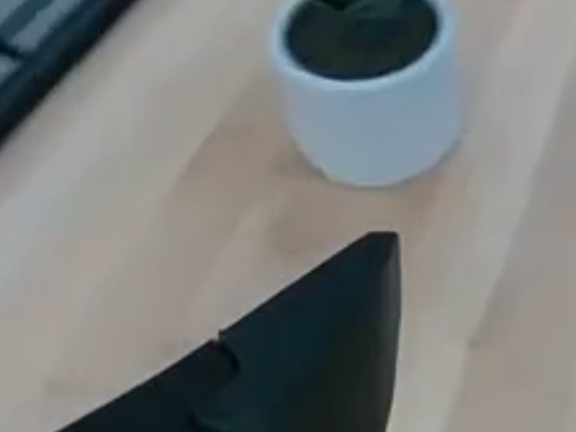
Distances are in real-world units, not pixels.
**Question:** distance from the spot at pixel (14, 430) to the spot at pixel (155, 111)?
**Answer:** Roughly 0.192 m.

**Question:** what depth is the spot at pixel (209, 42) at
**Answer:** Roughly 0.551 m.

**Question:** What's the range from the camera to the spot at pixel (155, 111)?
**Answer:** Roughly 0.520 m.

**Question:** how far the spot at pixel (299, 263) from the spot at pixel (518, 52)
**Answer:** Roughly 0.188 m.

**Question:** what's the gap in depth from the spot at pixel (168, 387) to the spot at pixel (518, 52)
**Answer:** Roughly 0.416 m.

**Question:** So how far away from us is the spot at pixel (317, 297) in this picture?
**Answer:** Roughly 0.087 m.

**Question:** Find the depth of the spot at pixel (14, 430).
**Answer:** Roughly 0.414 m.

